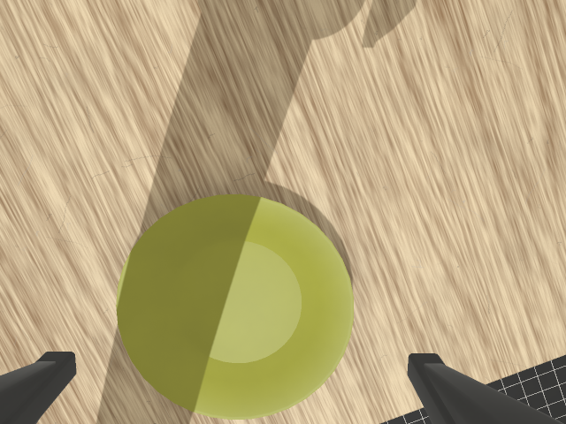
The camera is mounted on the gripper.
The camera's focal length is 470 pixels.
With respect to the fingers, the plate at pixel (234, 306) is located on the left.
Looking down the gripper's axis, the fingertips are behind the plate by 26 centimetres.
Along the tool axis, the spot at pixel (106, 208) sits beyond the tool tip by 26 centimetres.
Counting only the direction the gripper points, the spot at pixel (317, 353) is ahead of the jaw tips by 25 centimetres.
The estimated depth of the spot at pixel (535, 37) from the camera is 37 centimetres.
